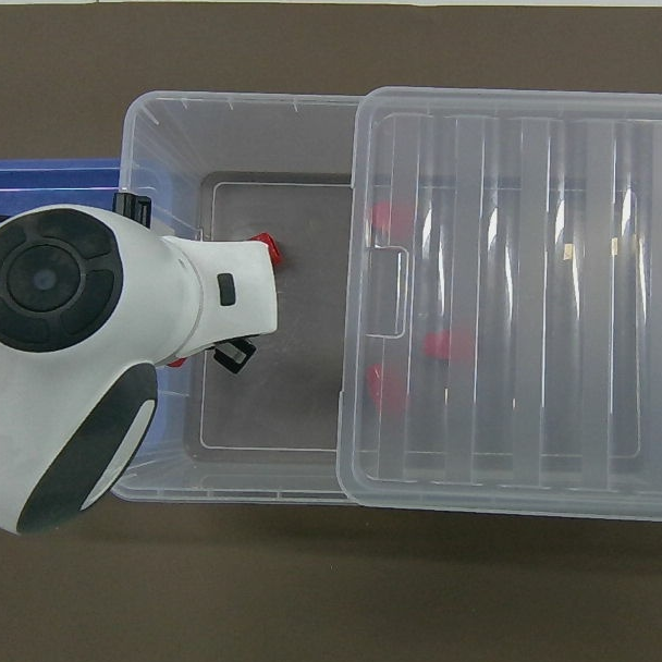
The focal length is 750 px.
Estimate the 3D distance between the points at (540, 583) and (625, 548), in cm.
10.3
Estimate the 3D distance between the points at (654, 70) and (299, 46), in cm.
42.5
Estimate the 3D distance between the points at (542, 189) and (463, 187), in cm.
7.4
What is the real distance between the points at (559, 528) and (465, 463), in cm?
23.1
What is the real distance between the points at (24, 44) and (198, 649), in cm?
73.0
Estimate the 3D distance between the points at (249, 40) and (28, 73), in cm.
26.5
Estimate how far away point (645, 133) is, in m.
0.707
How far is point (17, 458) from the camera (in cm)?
36.4
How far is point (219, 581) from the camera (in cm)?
82.2
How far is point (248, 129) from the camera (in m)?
0.882
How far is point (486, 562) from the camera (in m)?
0.832
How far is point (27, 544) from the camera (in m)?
0.819
